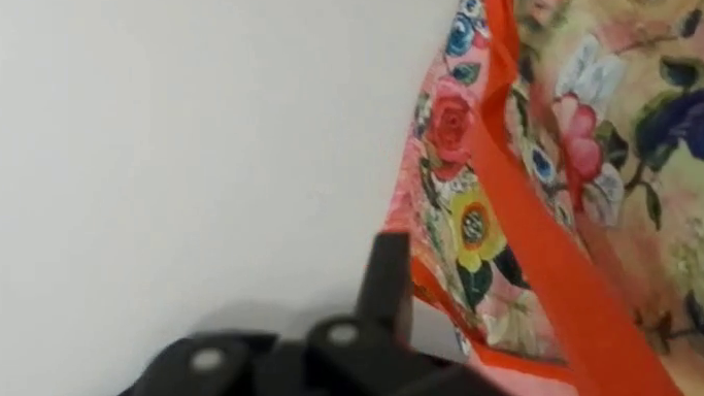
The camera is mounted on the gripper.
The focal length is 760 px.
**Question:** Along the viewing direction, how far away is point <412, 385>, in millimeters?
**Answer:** About 98 mm from the camera.

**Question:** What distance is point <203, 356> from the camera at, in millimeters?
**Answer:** It's 112 mm away.

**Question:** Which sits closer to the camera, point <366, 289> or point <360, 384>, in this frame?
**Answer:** Going with point <360, 384>.

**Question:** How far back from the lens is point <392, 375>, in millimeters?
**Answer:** The camera is 104 mm from point <392, 375>.

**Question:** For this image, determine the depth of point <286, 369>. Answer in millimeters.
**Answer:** Somewhere near 118 mm.

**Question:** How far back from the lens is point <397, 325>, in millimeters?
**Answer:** 129 mm, roughly.

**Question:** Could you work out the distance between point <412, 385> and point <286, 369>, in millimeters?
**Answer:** Approximately 27 mm.

